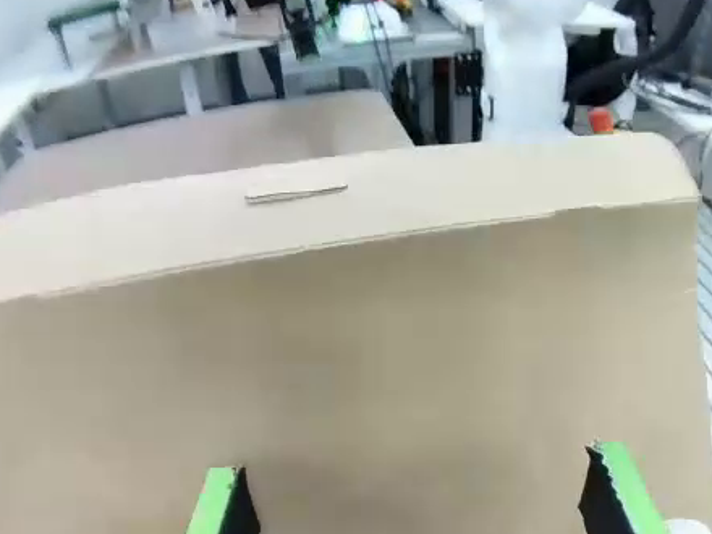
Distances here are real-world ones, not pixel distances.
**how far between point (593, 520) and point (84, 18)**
220.8 cm

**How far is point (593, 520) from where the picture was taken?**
11.4 cm

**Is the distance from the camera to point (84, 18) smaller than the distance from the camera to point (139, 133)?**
no

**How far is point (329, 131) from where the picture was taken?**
80.3 cm

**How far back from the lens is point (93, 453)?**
13.3 cm

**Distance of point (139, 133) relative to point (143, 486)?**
82.6 cm

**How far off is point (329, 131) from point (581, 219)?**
70.1 cm

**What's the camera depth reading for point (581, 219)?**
13.1 cm

